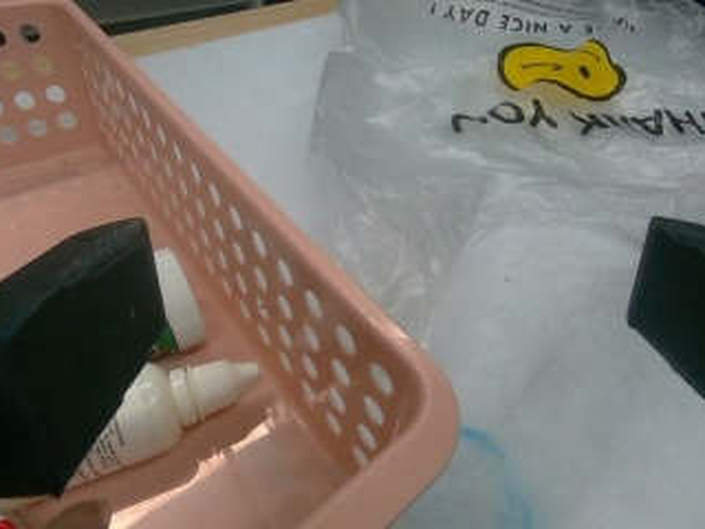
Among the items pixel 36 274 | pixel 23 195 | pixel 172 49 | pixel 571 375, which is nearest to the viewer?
pixel 36 274

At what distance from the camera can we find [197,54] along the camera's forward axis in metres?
0.39

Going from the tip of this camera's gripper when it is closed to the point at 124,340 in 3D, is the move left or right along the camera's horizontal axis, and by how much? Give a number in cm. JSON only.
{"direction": "left", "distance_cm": 4.4}

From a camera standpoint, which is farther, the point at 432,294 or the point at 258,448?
the point at 432,294

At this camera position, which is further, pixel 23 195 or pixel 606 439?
pixel 23 195

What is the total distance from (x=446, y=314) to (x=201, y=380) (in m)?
0.11

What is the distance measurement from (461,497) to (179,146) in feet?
0.54

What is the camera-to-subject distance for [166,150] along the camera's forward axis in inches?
7.63

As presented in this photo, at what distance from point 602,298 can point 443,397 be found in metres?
0.17

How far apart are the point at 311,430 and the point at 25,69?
233mm

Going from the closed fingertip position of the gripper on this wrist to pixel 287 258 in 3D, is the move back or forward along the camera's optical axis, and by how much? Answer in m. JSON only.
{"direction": "forward", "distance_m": 0.033}

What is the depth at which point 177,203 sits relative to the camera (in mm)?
210

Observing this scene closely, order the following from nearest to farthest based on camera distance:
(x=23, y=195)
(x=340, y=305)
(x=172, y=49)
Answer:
(x=340, y=305), (x=23, y=195), (x=172, y=49)

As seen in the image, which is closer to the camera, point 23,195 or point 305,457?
point 305,457

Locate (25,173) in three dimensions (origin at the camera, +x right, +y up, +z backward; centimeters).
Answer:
(-18.2, 5.1, -27.2)

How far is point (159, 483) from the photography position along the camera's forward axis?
0.17 m

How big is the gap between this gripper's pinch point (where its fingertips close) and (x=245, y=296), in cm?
9.2

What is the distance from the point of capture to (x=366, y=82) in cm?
35.2

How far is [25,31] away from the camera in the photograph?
0.25 m

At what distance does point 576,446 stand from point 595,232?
13.4cm

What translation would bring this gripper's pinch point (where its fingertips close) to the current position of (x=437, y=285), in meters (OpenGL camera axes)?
(0.033, -0.015, -0.129)

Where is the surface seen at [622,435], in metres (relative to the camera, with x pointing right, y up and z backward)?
(0.108, -0.069, -0.186)

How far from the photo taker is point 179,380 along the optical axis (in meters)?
0.17

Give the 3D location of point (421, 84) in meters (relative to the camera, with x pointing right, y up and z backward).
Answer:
(0.052, 0.135, -0.357)

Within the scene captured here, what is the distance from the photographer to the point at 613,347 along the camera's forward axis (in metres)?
0.21

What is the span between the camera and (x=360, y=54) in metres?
0.36

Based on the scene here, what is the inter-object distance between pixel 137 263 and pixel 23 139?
0.811ft
